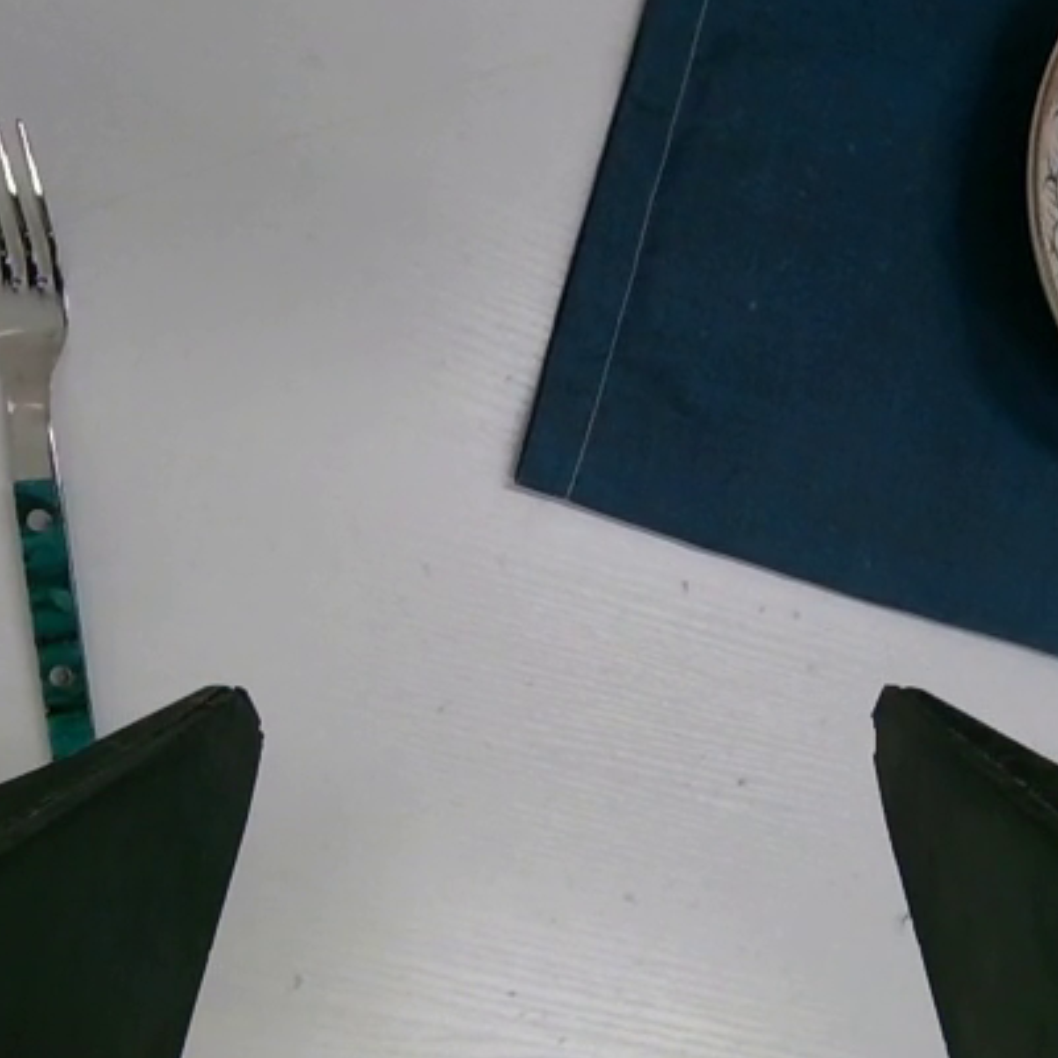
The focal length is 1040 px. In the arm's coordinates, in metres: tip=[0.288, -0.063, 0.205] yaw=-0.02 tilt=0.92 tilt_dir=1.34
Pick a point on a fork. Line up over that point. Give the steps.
Fork: at (19, 296)
Spot straight below the gripper: (428, 644)
Gap right in the picture ≈ -0.119 m
Gap up in the picture ≈ 0.104 m
Picture right, in the arm's axes = (cos(yaw), sin(yaw)) = (cos(-0.02), sin(-0.02)) = (1.000, -0.020)
Picture up, in the arm's axes = (-sin(yaw), cos(yaw)) = (0.020, 1.000)
Move = gap right × picture right + gap up × picture up = -0.119 × (1.000, -0.020) + 0.104 × (0.020, 1.000) = (-0.117, 0.106) m
New position = tip + move = (0.288, -0.063) + (-0.117, 0.106) = (0.171, 0.043) m
Distance to move = √((-0.117)² + 0.106²) = 0.158 m
Lined up to begin with (within 0.02 m)? 0.158 ≥ 0.02, so no
